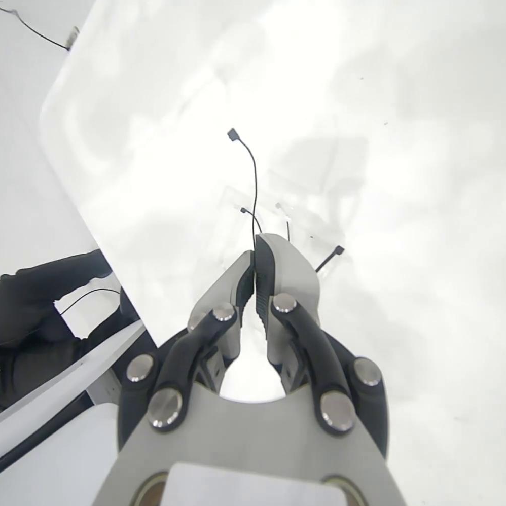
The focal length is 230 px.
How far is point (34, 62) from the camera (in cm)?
123.3
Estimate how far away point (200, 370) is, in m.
0.070
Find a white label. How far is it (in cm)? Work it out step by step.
Pixel: (203, 499)
Edge pixels: (162, 498), (345, 498)
Apparent size = 345 - 162 = 183 px
Real size ≈ 3.4 cm
Distance from the camera = focal length × real size / apparent size = 230 × 3.4 / 183 = 4.3 cm
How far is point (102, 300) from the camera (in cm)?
140.7
